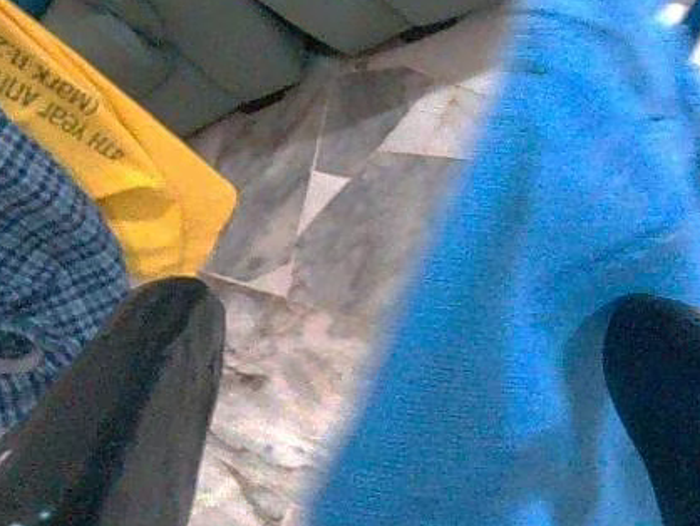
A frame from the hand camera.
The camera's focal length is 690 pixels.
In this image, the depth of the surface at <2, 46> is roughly 72.7 centimetres.
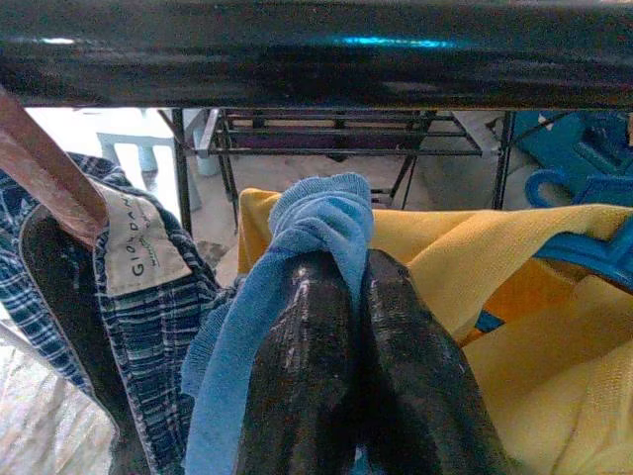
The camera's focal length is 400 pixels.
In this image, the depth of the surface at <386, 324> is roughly 6.4 centimetres.
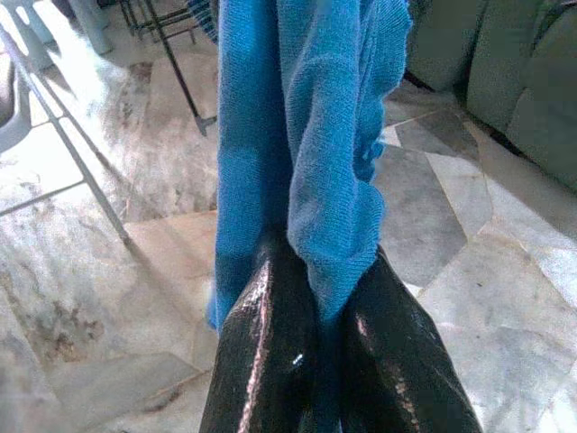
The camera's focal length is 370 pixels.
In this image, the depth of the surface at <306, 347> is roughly 5.7 centimetres.
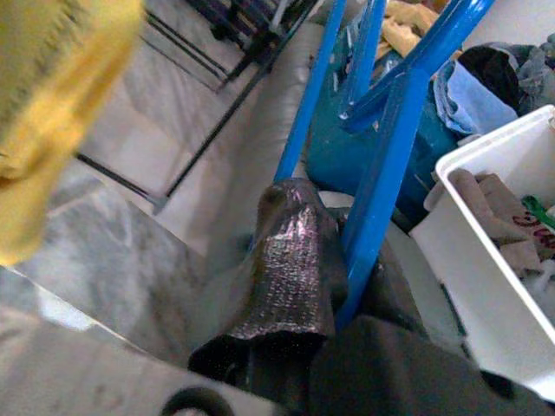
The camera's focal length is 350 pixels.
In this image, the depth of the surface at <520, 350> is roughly 34.6 centimetres.
